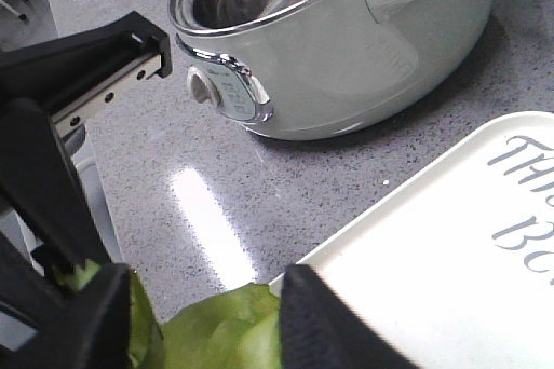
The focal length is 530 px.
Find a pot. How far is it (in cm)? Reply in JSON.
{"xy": [314, 30], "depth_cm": 35.6}
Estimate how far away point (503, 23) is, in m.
0.433
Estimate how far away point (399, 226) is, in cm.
35.7
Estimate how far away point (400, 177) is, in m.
0.388
